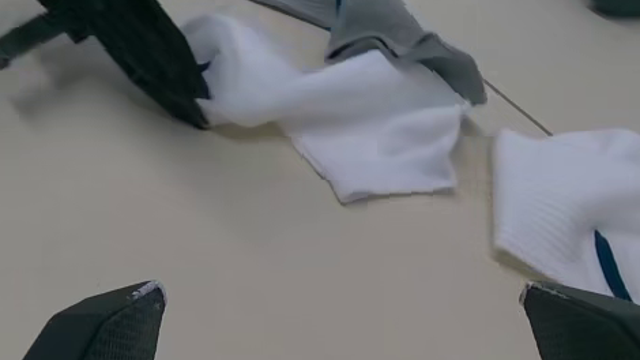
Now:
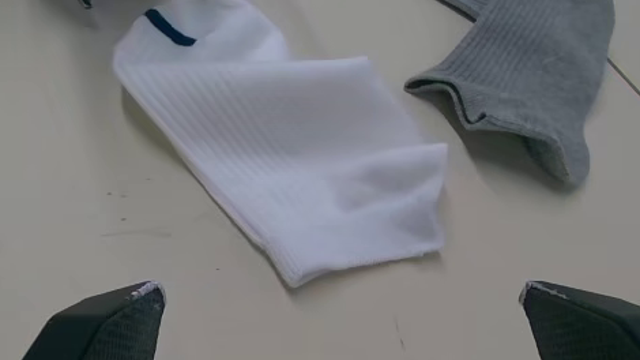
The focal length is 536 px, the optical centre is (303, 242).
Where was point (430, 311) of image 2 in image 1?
[284, 270]
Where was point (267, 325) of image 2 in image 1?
hidden
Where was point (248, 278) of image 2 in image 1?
[126, 280]
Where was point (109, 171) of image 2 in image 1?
out of view
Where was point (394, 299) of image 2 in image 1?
[252, 268]
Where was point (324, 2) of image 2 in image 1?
hidden
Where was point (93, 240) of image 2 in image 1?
out of view
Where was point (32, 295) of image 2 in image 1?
out of view
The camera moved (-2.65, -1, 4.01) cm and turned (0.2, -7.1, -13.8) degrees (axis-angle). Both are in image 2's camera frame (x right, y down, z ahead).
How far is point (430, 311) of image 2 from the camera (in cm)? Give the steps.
In image 1: (284, 270)
Lens distortion: small
With the camera's turn undone = (284, 270) rotated by (-0.2, 7.1, 13.8) degrees = (344, 275)
Parallax in x = 344 - 430 = -86 px
Pixels from centre = 344 - 303 = 41 px
Depth = (focal length * move right - pixels from centre * move ahead) / parallax = (536 * (-2.65) - 41 * 4.01) / (-86) = (-1420.4 - 164.41) / (-86) = -1584.81 / (-86) = 18.4 cm
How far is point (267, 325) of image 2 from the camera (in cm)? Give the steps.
In image 1: hidden, so can't triangulate
Depth by eye ≈ 16.5 cm
